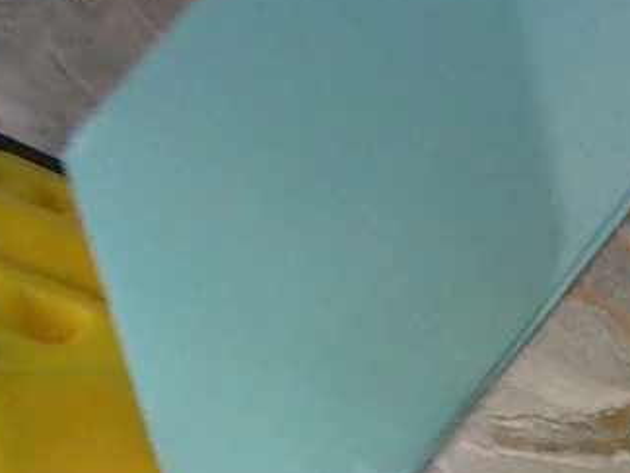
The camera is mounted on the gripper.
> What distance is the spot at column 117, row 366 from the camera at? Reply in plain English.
Maybe 0.099 metres.
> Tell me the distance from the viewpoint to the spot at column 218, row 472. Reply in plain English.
Looks like 0.107 metres.
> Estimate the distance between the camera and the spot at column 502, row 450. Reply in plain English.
It's roughly 0.093 metres from the lens.
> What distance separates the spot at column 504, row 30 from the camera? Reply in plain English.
Roughly 0.083 metres from the viewpoint.
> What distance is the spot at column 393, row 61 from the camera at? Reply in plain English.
0.095 metres.
